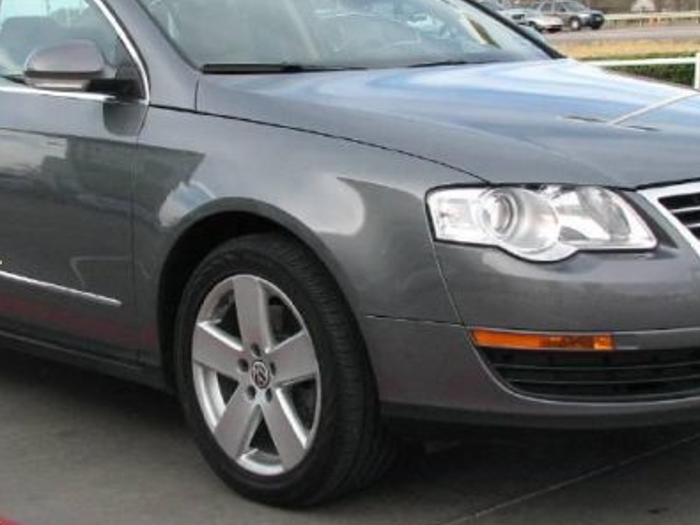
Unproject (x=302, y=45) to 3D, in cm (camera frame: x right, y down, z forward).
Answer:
(-15, -70, 477)

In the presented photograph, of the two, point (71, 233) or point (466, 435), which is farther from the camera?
point (71, 233)

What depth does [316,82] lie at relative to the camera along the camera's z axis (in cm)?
442

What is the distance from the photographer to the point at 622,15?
216 feet

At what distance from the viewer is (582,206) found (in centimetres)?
375

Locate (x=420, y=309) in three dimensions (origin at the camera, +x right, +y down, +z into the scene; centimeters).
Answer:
(18, 12, 377)

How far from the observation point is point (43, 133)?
4772 mm

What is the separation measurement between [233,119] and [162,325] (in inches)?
26.0

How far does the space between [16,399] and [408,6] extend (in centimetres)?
206

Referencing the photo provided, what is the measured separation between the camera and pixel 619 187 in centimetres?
375

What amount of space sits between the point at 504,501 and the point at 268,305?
2.81 ft

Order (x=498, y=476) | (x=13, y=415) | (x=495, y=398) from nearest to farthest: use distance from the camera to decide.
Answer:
1. (x=495, y=398)
2. (x=498, y=476)
3. (x=13, y=415)

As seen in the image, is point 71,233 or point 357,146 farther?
point 71,233

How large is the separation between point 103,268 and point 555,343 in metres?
1.54

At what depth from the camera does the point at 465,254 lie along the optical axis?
372 centimetres

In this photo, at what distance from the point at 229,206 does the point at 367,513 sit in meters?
0.92

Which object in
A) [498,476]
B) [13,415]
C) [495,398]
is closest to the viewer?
[495,398]

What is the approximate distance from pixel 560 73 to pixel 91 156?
5.01 ft

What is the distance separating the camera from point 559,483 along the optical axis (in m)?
4.34

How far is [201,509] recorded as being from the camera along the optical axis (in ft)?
14.0

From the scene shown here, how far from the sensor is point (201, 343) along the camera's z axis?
4.30 m

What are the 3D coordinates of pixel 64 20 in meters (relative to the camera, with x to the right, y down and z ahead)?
(-0.95, -0.81, 4.95)
